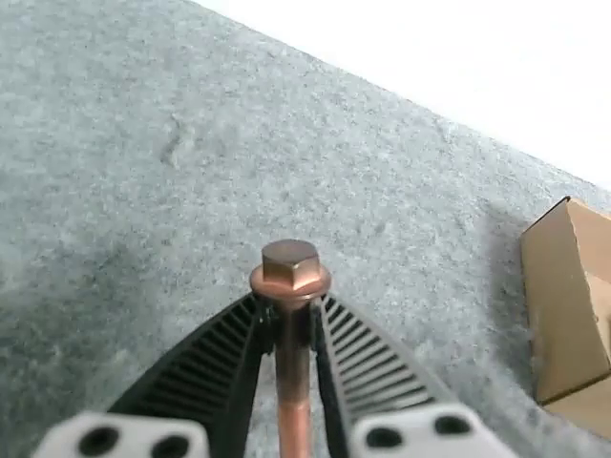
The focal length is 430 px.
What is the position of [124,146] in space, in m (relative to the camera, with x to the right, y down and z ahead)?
(-0.107, -0.050, 0.256)

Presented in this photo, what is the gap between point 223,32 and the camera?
382 millimetres

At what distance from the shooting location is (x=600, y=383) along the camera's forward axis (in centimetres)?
21.4

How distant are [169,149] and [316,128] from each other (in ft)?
0.403

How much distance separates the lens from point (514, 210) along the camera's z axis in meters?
0.371

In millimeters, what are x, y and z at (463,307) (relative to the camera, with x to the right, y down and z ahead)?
(100, 49, 272)

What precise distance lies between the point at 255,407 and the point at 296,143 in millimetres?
195

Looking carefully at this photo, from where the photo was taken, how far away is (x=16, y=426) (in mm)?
153

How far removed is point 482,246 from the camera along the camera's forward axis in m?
0.321

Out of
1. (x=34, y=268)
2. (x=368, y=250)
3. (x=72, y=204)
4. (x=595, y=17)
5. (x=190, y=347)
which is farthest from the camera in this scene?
(x=595, y=17)

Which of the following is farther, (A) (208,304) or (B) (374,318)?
(B) (374,318)

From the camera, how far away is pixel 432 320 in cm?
25.6

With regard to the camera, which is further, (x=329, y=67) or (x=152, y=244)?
(x=329, y=67)

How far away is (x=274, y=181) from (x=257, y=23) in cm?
20.5

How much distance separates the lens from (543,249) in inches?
12.17

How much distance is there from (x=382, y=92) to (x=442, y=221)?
0.540 ft

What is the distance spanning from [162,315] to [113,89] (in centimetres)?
17.0

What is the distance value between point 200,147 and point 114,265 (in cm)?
10.5

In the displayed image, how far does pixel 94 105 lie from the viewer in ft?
0.885

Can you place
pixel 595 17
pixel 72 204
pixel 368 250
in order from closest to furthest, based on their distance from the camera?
pixel 72 204 → pixel 368 250 → pixel 595 17

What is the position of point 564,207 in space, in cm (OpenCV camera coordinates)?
(18.6, -1.6, 30.9)

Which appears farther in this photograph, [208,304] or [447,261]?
[447,261]

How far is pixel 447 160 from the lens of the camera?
1.261 feet
